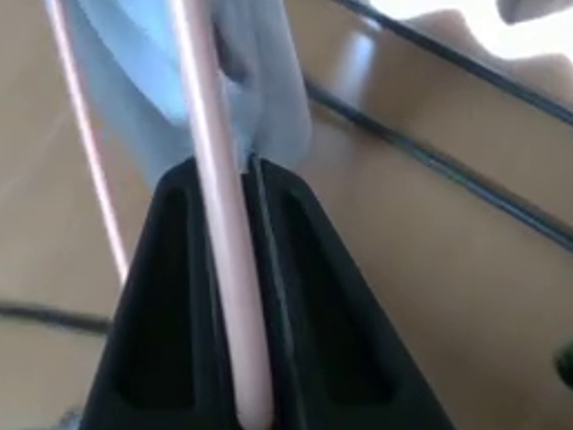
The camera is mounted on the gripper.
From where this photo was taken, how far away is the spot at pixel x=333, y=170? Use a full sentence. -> The camera sees the spot at pixel x=333, y=170 at a depth of 1.138 meters.
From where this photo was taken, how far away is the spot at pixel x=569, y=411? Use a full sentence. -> The camera sees the spot at pixel x=569, y=411 at a depth of 1.010 meters.
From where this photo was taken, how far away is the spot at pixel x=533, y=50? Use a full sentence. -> The camera sees the spot at pixel x=533, y=50 at a depth of 1.147 meters.
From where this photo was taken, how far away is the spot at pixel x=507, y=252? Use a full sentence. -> The camera sees the spot at pixel x=507, y=252 at a depth of 1.077 meters.
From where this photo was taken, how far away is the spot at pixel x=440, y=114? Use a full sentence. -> The camera sees the spot at pixel x=440, y=114 at a depth of 1.149 meters.
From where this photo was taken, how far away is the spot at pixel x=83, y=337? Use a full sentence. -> The camera sees the spot at pixel x=83, y=337 at a depth of 1.087 meters.
